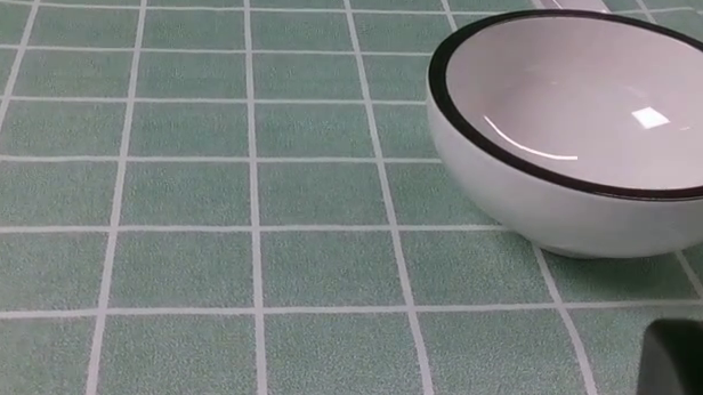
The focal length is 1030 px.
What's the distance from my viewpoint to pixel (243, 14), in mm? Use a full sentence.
Pixel (243, 14) appears at a camera distance of 463 mm.
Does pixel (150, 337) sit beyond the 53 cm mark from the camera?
nope
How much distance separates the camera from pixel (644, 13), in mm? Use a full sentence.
The depth of pixel (644, 13) is 494 mm.
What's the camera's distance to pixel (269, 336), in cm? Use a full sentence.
The distance from the camera to pixel (269, 336) is 31.0 cm.
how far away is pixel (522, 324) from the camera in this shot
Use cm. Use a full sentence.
In this image, the depth of pixel (522, 324) is roughly 32.2 cm.
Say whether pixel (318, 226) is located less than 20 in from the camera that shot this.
yep
